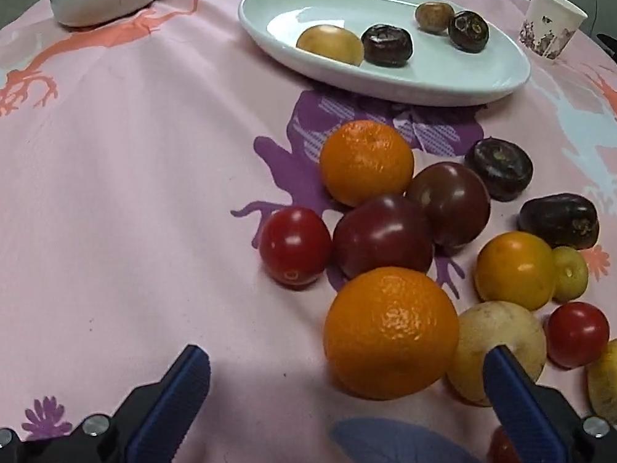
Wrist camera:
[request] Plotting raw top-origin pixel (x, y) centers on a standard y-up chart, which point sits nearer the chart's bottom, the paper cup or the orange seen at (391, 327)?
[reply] the paper cup
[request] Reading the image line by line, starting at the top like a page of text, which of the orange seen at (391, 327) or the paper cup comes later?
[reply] the orange
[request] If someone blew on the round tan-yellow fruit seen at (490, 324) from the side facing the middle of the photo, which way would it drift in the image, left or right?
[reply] right
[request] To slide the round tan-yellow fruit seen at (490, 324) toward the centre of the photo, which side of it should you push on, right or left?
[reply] right
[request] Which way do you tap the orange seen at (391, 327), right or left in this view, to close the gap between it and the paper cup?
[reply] right
